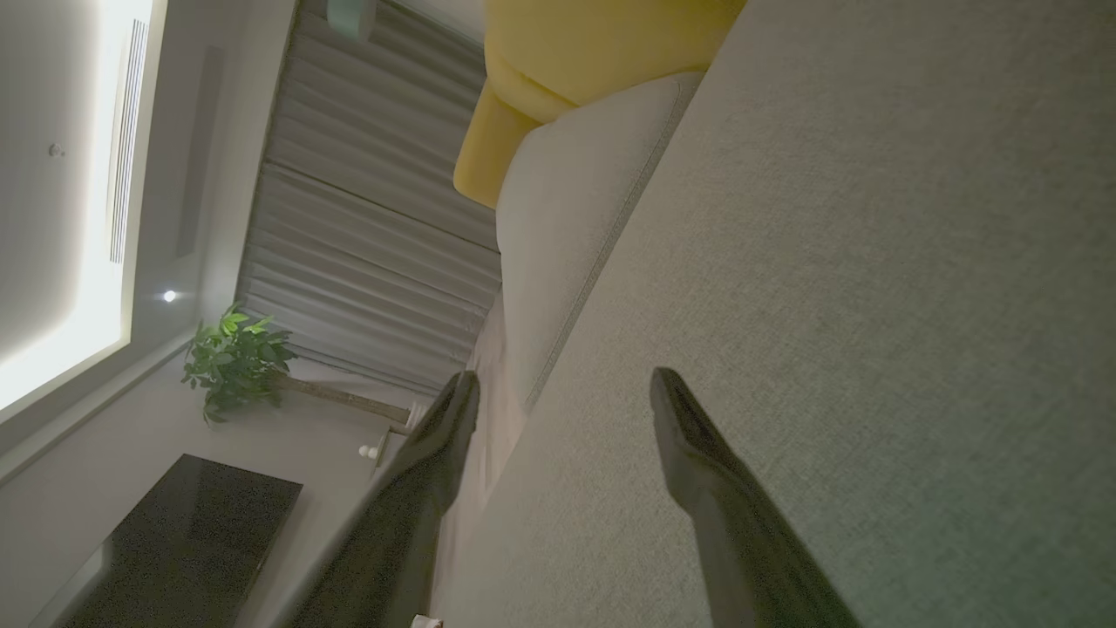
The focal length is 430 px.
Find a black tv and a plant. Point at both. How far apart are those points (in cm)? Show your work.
Black tv: pixel (173, 541), depth: about 212.9 cm
Plant: pixel (232, 358), depth: about 307.9 cm
Difference in the image plane: about 99.9 cm
Depth difference = 307.9 - 212.9 = 95.0 cm
Distance = sqrt(difference in the image plane^2 + depth difference^2) = sqrt(99.9^2 + 95.0^2) = 137.9 cm
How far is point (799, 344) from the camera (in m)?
0.170
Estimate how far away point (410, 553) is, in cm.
6.7
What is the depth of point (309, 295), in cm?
375.2
